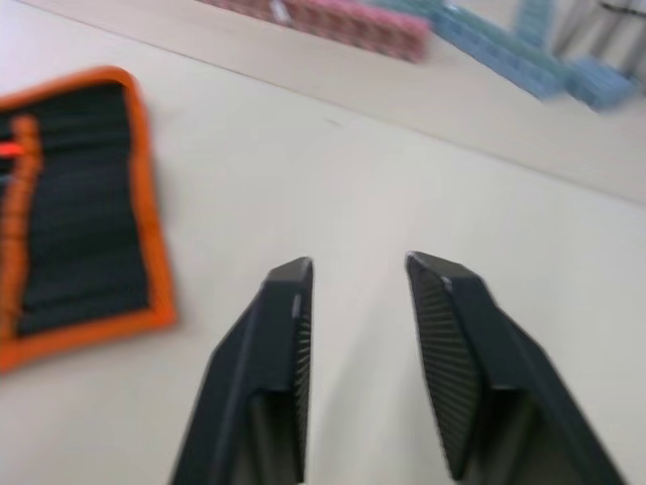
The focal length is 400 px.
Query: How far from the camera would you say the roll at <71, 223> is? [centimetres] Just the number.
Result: 18.9
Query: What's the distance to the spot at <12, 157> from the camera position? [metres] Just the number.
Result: 0.215
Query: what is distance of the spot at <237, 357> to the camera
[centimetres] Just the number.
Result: 6.4
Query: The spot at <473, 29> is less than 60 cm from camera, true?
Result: Yes
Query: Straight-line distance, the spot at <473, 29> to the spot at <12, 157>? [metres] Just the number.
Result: 0.361
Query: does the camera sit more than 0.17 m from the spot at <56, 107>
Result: Yes
